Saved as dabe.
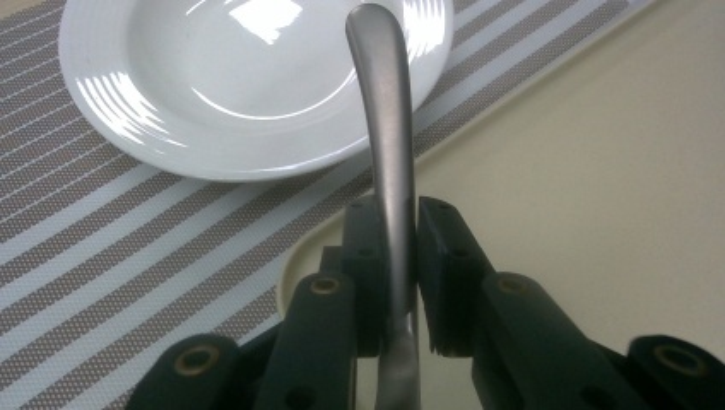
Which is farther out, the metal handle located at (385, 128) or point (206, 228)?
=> point (206, 228)
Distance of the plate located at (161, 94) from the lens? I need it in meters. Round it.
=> 0.20
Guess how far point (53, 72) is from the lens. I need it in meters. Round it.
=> 0.23
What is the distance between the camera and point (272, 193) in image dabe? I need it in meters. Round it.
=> 0.20
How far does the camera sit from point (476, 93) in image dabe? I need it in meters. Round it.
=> 0.22
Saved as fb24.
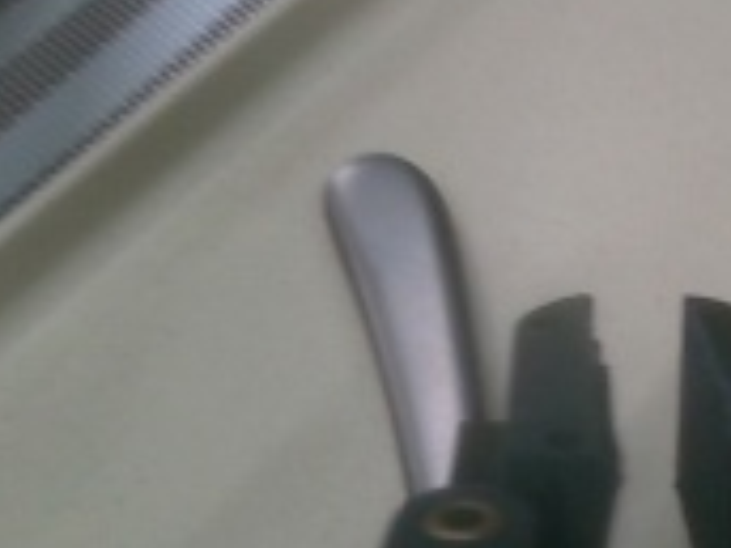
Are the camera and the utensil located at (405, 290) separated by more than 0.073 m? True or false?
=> true
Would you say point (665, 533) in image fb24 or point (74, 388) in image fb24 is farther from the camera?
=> point (74, 388) in image fb24
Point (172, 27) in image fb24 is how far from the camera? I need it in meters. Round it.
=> 0.18
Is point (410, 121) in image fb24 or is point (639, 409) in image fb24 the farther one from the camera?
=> point (410, 121) in image fb24
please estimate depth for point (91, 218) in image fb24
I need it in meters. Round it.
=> 0.15
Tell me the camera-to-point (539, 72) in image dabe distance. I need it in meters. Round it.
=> 0.23
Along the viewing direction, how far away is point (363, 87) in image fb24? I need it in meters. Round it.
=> 0.16
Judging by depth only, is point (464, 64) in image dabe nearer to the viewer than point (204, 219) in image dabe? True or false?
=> false
